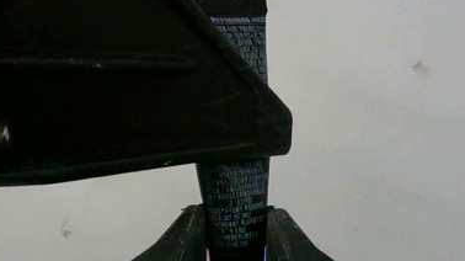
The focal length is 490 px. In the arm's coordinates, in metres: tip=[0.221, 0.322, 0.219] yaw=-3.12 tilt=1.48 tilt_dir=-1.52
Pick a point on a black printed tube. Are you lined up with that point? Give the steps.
Black printed tube: pixel (233, 186)
Spot straight below the gripper: (235, 218)
Offset right in the image ≈ 0.005 m
Offset up in the image ≈ -0.002 m
Image right, in the arm's axes = (cos(yaw), sin(yaw)) = (cos(-3.12), sin(-3.12)) = (-1.000, -0.022)
Image up, in the arm's axes = (-sin(yaw), cos(yaw)) = (0.022, -1.000)
Move = offset right · image right + offset up · image up = 0.005 · (-1.000, -0.022) + (-0.002) · (0.022, -1.000) = (-0.005, 0.002) m
Target = tip + move = (0.221, 0.322) + (-0.005, 0.002) = (0.216, 0.324) m
Distance to move = √((-0.005)² + 0.002²) = 0.005 m
Lined up (within 0.02 m)? 0.005 < 0.02, so yes
